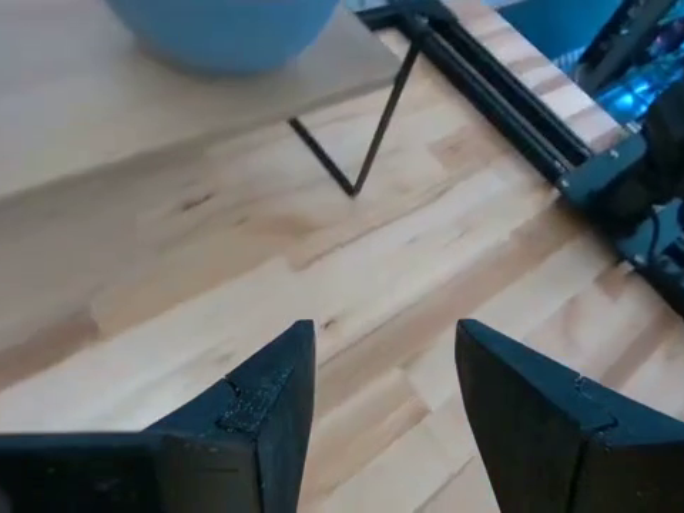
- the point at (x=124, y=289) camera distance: 14.4 inches
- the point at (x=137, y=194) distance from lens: 16.2 inches
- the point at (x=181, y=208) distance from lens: 16.3 inches
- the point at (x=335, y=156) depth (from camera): 19.4 inches
